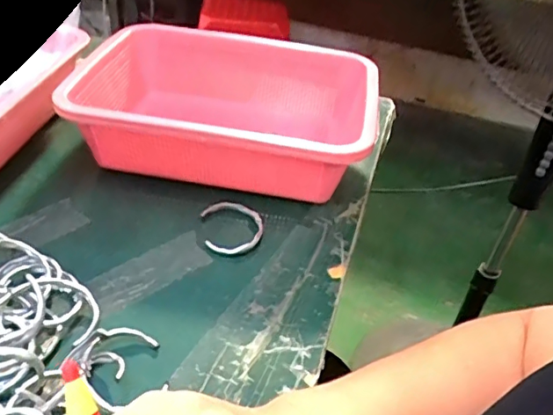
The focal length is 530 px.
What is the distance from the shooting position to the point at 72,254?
0.45 meters

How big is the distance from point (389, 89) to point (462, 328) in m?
1.97

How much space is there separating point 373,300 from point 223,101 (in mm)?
930

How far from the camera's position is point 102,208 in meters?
0.51

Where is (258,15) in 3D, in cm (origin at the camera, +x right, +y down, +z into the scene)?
(-5.4, -58.9, 163.2)

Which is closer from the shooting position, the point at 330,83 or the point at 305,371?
the point at 305,371

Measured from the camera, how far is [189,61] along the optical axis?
64.0 centimetres

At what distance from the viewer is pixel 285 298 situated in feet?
1.44

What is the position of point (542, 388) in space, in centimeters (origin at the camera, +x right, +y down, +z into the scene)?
(10.6, 7.2, 21.3)

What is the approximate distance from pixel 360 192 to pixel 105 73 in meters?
0.30

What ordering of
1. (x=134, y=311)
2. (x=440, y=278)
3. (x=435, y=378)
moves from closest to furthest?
(x=435, y=378)
(x=134, y=311)
(x=440, y=278)

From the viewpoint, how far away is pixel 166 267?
17.82 inches

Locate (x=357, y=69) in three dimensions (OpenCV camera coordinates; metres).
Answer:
(0.087, -0.149, 0.575)

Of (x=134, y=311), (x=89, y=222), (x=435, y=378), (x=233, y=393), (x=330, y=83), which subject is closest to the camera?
(x=435, y=378)

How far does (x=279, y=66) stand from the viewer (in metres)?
0.63

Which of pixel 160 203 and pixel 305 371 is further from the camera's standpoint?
pixel 160 203

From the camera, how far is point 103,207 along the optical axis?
0.51 metres

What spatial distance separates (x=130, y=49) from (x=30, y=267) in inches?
11.52

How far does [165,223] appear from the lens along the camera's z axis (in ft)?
1.64

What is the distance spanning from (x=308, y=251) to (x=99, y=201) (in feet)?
0.68

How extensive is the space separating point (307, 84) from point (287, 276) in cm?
26.9

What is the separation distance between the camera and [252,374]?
1.245 feet
